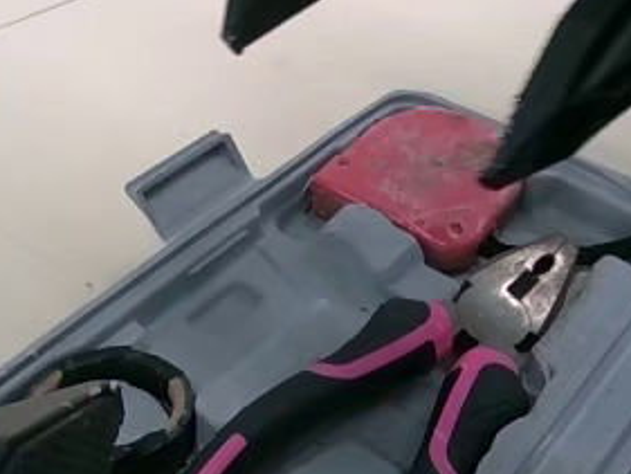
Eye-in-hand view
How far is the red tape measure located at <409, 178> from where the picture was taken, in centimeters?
28.7 centimeters

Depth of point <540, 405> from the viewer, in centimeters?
22.1 centimeters

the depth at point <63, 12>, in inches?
15.9 inches

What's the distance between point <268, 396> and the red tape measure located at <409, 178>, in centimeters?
10.0 centimeters

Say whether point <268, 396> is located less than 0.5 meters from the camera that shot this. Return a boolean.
true

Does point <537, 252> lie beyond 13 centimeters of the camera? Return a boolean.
true

